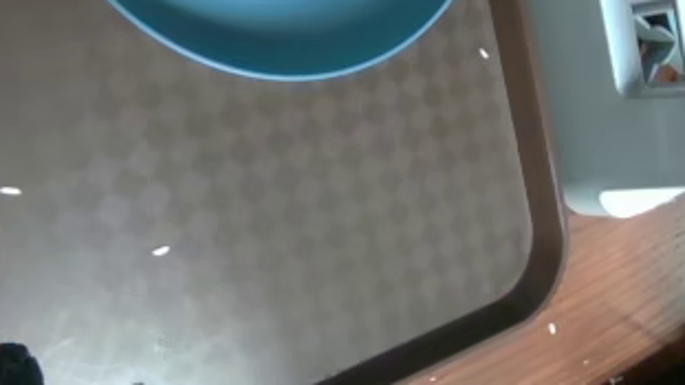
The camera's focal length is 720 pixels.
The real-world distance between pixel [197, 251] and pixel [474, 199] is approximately six inches.
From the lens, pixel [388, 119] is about fourteen inches away.
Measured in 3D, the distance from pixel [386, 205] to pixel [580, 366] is seven inches.
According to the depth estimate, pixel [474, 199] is fifteen inches from the camera.
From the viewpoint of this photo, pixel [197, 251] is thirteen inches away.
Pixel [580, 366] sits seventeen inches from the camera.
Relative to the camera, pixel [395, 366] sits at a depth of fifteen inches.
